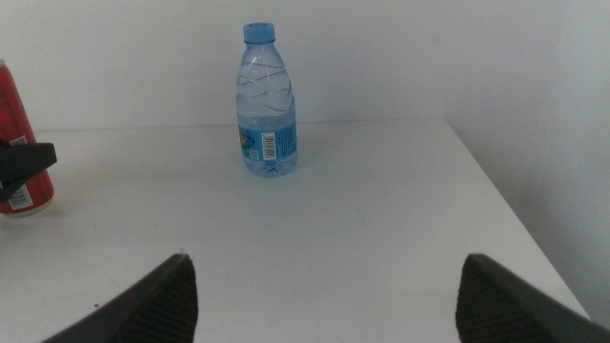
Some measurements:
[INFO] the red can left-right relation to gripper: left
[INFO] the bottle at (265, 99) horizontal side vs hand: left
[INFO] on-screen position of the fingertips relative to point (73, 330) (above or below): above
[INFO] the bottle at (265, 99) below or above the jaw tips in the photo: above
